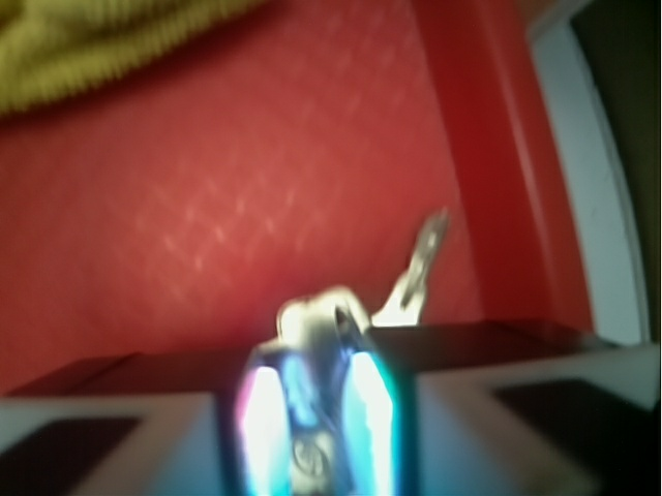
Along the camera's viewing axis, the spot at x=262, y=96 is 0.081 m out.
Measured from the camera, the spot at x=169, y=342 is 0.076 m away.
A string stretched from the spot at x=440, y=134 to the spot at x=200, y=177 would measure 0.060 m.
